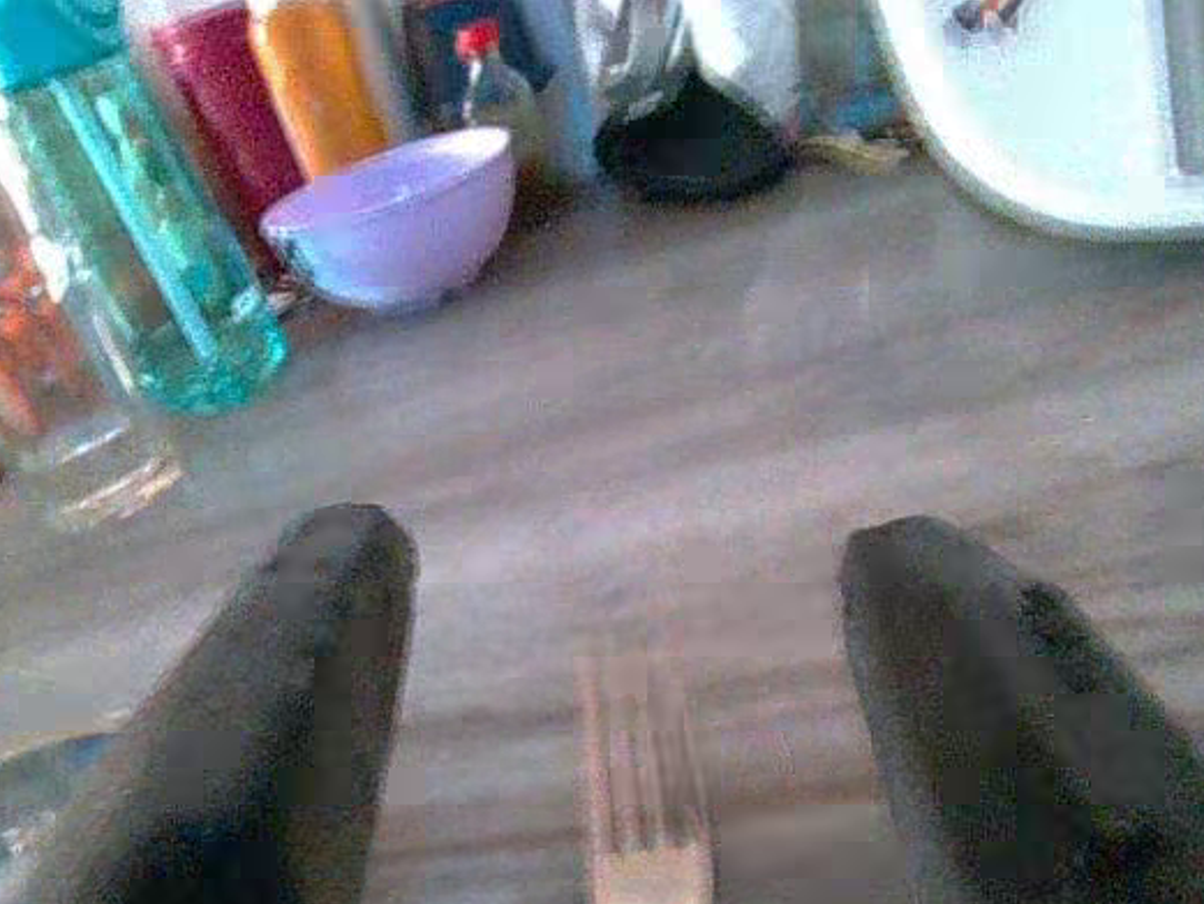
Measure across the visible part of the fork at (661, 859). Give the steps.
Actual size: about 2.3 cm
Edge pixels: (587, 861), (710, 858)
Size in pixels = sqrt((710 - 587)^2 + (861 - 858)^2) = 123 px
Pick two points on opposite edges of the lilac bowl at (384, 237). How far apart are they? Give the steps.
Actual size: about 11.9 cm
Edge pixels: (295, 272), (514, 187)
Size in pixels = sqrt((514 - 295)^2 + (272 - 187)^2) = 235 px
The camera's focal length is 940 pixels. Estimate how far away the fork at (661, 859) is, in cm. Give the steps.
Depth = focal length * actual size / size in pixels = 940 * 2.3 / 123 = 17.6 cm
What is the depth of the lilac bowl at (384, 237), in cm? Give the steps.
Depth = focal length * actual size / size in pixels = 940 * 11.9 / 235 = 47.6 cm
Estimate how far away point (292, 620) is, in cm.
7.6
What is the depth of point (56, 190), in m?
0.377
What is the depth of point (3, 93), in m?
0.366
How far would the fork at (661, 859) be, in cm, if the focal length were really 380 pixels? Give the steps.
Depth = focal length * actual size / size in pixels = 380 * 2.3 / 123 = 7.1 cm
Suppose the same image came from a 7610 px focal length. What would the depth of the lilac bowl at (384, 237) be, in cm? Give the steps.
Depth = focal length * actual size / size in pixels = 7610 * 11.9 / 235 = 385.4 cm
